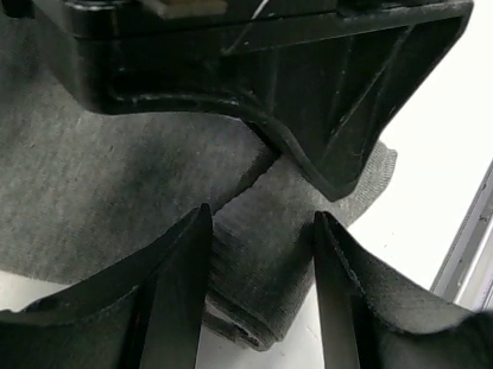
Operator: Which vertical edge of the picture, left or right, is nearest to the grey sock @ (26,184)?
Robot: left
Operator: Which direction, right or left, would you tug the grey sock @ (26,184) to get it nearer the middle of the image?
Robot: right
